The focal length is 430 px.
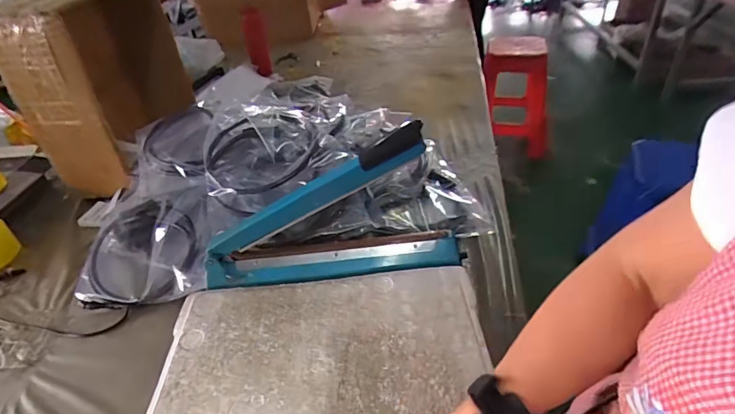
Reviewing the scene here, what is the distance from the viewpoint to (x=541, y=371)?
334 mm

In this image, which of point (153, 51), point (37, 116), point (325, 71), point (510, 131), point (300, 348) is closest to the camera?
point (300, 348)

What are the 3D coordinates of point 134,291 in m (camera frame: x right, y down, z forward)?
(-0.386, 0.139, 0.714)

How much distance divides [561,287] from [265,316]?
0.39 meters

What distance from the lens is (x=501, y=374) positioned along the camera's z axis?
34.7 cm

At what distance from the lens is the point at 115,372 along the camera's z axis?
0.62m

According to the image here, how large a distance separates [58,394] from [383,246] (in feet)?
1.62

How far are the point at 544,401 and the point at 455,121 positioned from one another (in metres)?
0.94

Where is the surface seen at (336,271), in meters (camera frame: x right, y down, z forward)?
(-0.046, 0.096, 0.644)

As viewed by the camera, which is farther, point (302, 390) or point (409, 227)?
point (409, 227)

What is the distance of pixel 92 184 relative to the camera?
3.106 ft

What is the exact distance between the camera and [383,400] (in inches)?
18.58

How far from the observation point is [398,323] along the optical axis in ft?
1.81

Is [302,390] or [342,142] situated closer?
[302,390]

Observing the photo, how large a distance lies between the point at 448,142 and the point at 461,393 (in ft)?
2.53

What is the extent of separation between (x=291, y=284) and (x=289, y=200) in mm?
130

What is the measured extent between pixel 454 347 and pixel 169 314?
0.45m

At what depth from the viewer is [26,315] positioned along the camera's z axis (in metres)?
0.71

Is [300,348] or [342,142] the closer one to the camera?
[300,348]

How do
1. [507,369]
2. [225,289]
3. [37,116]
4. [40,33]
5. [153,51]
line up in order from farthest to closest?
[153,51] > [37,116] > [40,33] > [225,289] > [507,369]

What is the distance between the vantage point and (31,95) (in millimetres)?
823

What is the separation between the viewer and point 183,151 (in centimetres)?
82.2

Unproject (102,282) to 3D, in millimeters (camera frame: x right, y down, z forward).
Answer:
(-451, 128, 735)
